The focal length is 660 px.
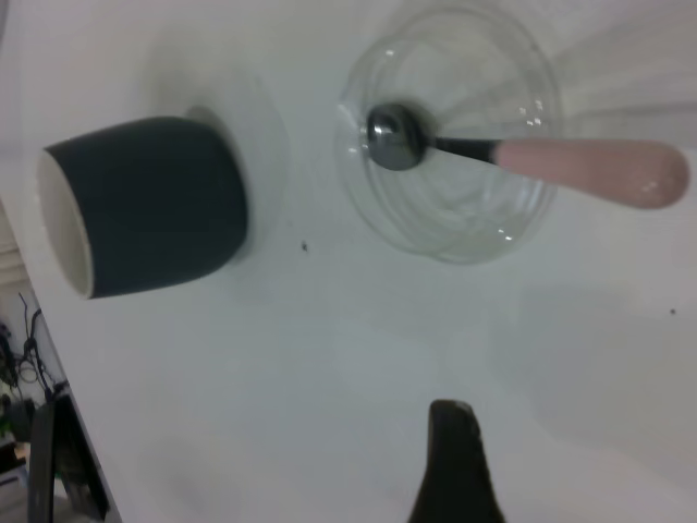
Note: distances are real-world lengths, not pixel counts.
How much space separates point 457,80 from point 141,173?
17.2 cm

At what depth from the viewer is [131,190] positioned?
324mm

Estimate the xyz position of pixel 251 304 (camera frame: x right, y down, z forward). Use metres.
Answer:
(-0.055, 0.022, 0.400)

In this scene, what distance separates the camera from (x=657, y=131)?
181 millimetres

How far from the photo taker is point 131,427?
70.3 centimetres

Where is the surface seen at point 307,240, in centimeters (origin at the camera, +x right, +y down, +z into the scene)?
(-1.7, -1.4, 33.0)

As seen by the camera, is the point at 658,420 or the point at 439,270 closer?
the point at 658,420

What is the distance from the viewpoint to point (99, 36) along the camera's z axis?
18.36 inches

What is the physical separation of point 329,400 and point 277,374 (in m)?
0.053

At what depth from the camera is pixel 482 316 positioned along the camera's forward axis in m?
0.251

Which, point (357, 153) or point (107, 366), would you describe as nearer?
point (357, 153)

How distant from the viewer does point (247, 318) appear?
1.339ft

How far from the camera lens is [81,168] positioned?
31.8 centimetres

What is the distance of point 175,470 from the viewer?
62.0 cm

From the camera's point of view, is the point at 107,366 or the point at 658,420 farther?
the point at 107,366

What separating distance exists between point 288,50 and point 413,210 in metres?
0.098

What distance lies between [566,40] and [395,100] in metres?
0.075

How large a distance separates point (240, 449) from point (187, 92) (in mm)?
251

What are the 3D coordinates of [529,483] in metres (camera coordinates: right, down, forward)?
(0.072, 0.083, 0.256)

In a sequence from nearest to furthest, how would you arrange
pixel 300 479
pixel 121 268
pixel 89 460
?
pixel 121 268, pixel 300 479, pixel 89 460

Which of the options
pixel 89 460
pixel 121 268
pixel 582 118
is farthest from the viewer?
pixel 89 460

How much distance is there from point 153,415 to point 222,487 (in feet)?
0.430

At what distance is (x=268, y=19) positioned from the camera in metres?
0.304
